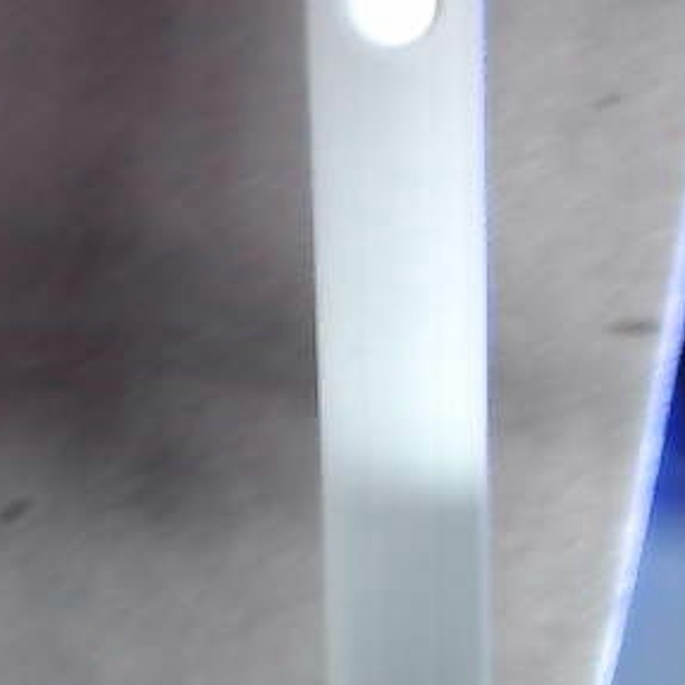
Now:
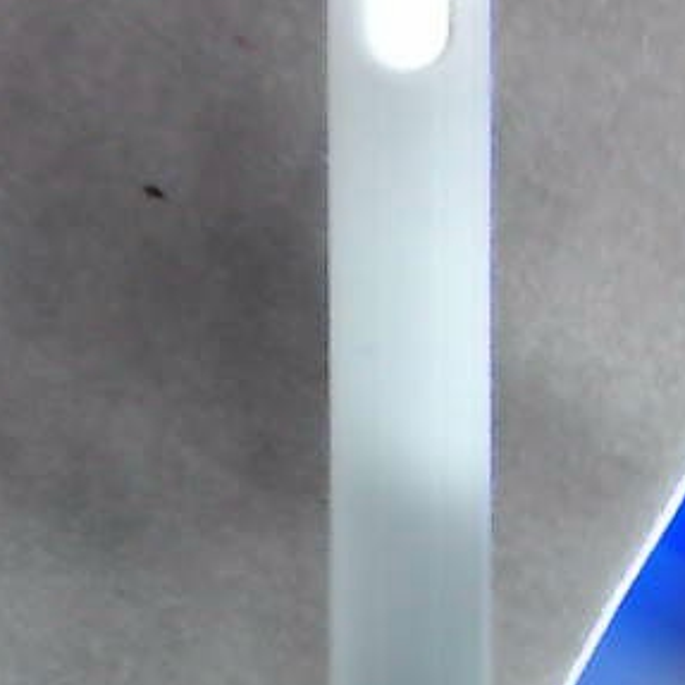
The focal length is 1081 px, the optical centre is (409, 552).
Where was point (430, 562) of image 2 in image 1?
moved
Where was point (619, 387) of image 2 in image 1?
[516, 562]
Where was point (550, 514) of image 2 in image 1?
out of view
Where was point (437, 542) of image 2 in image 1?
moved
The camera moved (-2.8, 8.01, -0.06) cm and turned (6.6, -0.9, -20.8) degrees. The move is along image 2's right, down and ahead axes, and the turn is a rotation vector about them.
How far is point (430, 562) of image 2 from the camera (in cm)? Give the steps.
Same point in image 1: it moved, so can't triangulate
Estimated depth ≈ 11.1 cm
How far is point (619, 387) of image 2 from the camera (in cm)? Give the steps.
Same point in image 1: (516, 562)
Lens distortion: small
Without the rotation = (516, 562) rotated by (-6.6, 0.9, 20.8) degrees = (501, 726)
Disparity in y = 726 - 387 = 339 px
Pixels from centre = 726 - 552 = 174 px
Depth = (focal length * move down - pixels from centre * move ahead) / disparity = (1081 * 8.01 - 174 * (-0.06)) / 339 = (8658.81 - (-10.44)) / 339 = 8669.25 / 339 = 25.6 cm
